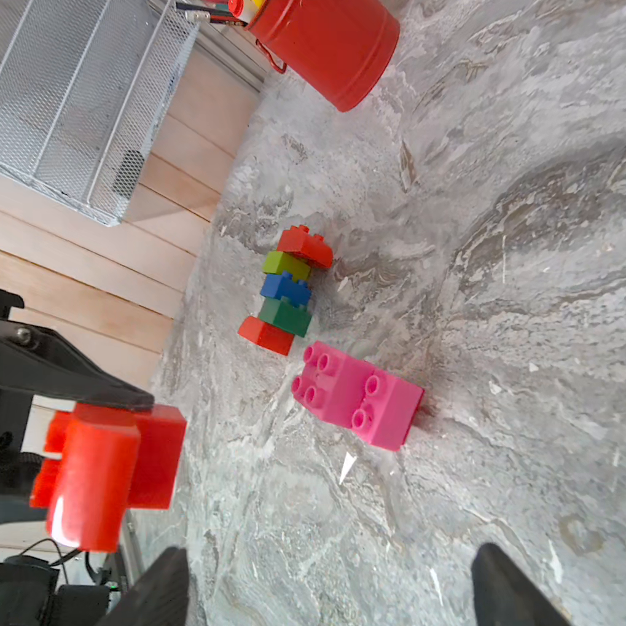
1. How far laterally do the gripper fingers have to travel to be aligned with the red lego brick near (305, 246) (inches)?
left: 1.0 inches
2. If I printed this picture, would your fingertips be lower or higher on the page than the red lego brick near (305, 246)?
lower
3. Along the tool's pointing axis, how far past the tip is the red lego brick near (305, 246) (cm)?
27.3 centimetres
